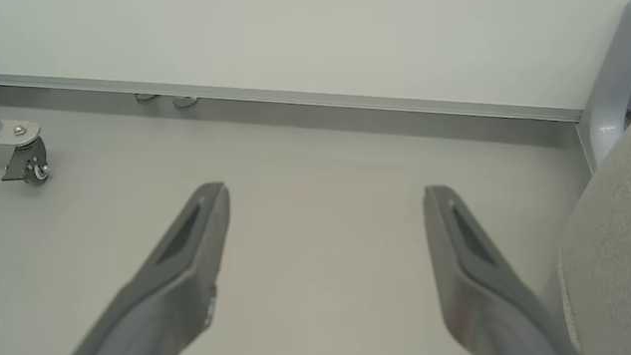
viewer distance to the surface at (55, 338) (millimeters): 520
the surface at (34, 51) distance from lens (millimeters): 684
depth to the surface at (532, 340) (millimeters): 72
